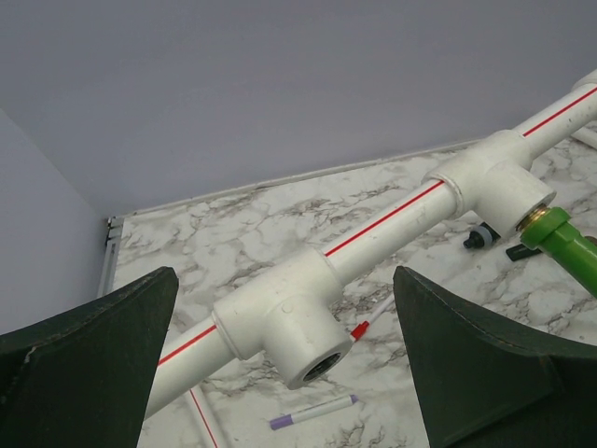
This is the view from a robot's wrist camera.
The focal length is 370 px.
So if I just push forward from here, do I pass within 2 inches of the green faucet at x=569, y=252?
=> No
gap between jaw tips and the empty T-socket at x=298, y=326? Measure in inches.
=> 1.3 inches
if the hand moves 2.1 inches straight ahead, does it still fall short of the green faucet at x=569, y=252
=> No
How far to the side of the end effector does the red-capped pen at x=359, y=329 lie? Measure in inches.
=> 3.8 inches right
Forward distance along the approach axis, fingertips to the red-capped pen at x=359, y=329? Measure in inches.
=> 6.3 inches
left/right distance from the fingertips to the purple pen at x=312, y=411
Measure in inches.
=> 0.9 inches right
